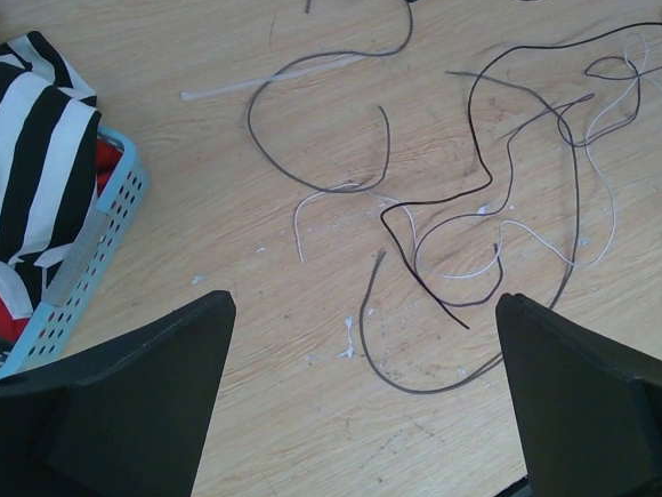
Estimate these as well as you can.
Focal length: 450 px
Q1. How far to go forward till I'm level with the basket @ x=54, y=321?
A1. Moving straight along its axis, the tool tip reaches the level of the basket @ x=54, y=321 after 4.3 inches.

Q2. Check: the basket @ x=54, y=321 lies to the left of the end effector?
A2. yep

